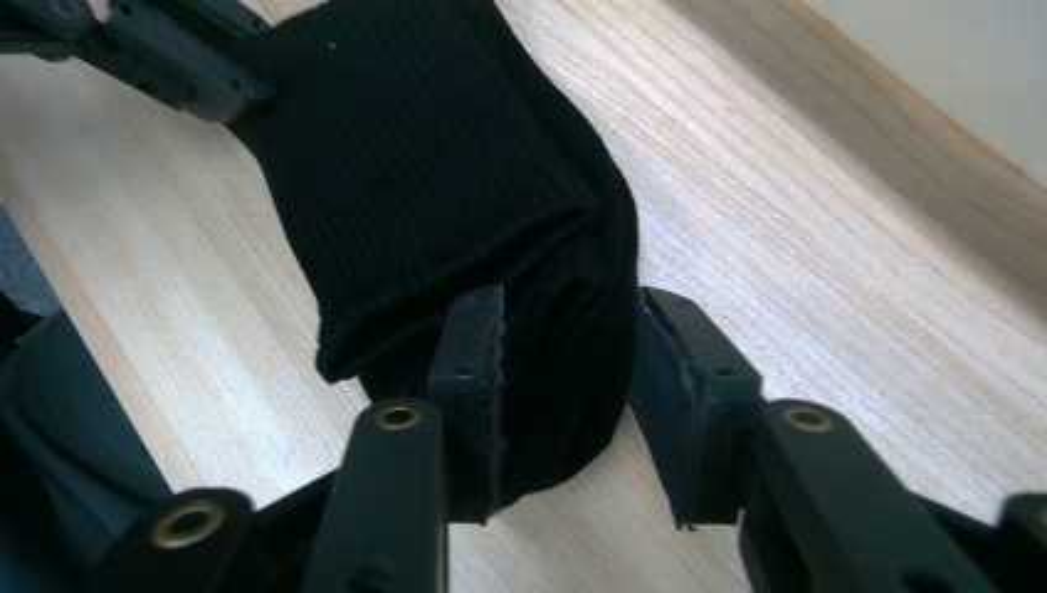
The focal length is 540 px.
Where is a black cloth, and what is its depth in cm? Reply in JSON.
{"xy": [448, 189], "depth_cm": 12.9}
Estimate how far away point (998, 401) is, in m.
0.120
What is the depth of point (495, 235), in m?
0.117
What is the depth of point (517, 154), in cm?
13.0
